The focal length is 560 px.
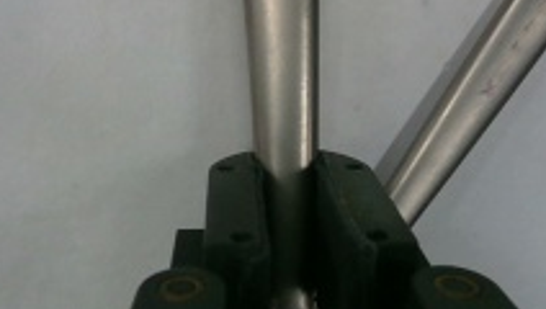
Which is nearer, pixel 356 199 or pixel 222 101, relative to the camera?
pixel 356 199

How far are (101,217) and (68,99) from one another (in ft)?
0.081

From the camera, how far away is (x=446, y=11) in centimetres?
11.8

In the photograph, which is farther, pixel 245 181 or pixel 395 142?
pixel 395 142

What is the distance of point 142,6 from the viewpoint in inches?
4.30

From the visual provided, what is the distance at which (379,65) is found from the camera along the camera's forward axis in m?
0.117

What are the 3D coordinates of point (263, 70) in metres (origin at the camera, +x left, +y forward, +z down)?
(0.002, 0.097, -0.014)

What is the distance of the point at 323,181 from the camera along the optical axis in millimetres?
91

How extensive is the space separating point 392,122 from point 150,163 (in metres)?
0.051

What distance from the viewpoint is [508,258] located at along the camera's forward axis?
125 millimetres

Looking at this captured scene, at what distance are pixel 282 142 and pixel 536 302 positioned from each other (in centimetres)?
7.3

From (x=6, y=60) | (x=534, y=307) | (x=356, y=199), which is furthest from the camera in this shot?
(x=534, y=307)

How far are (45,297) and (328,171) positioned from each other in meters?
0.063

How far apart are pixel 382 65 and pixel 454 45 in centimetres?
1.6

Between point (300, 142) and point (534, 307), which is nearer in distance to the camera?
point (300, 142)

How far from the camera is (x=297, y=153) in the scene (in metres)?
0.097

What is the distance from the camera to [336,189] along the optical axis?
88 millimetres

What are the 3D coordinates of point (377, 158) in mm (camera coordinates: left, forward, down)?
(-22, 119, 1)

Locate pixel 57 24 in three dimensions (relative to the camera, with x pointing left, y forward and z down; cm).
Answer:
(4.2, 10.7, -2.5)

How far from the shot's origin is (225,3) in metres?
0.112

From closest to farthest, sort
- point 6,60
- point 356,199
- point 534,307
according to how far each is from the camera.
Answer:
1. point 356,199
2. point 6,60
3. point 534,307

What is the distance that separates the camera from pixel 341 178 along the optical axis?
0.091 metres
